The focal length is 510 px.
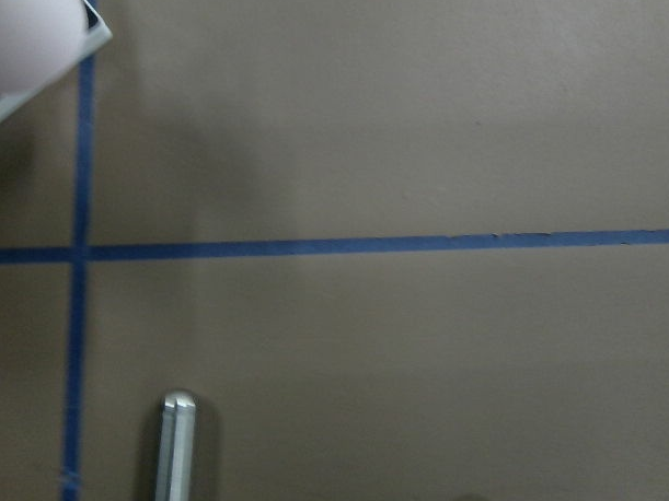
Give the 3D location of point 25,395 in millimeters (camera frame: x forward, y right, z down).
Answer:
(302, -184, 86)

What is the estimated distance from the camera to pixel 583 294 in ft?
1.10

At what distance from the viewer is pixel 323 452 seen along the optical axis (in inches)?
12.23

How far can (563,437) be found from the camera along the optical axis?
0.32 metres

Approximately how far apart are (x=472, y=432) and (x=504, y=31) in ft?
0.89

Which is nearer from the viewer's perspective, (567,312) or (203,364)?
(203,364)

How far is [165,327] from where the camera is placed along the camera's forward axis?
31.2 centimetres

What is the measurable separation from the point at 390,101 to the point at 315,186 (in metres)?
0.08

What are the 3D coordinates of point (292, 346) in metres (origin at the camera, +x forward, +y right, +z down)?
(0.317, -0.026, 0.060)

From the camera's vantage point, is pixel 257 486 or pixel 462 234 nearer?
pixel 257 486

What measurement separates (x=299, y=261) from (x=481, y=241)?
0.393ft

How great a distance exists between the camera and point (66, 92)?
1.067ft

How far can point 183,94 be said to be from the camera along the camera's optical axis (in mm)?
331

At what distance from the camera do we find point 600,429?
0.33 meters

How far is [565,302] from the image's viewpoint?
0.33m

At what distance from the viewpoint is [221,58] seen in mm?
335

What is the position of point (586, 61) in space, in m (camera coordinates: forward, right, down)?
(0.355, 0.176, -0.132)

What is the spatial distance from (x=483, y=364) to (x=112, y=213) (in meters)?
0.25

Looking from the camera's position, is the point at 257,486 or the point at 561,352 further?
the point at 561,352

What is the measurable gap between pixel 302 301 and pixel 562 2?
278 mm
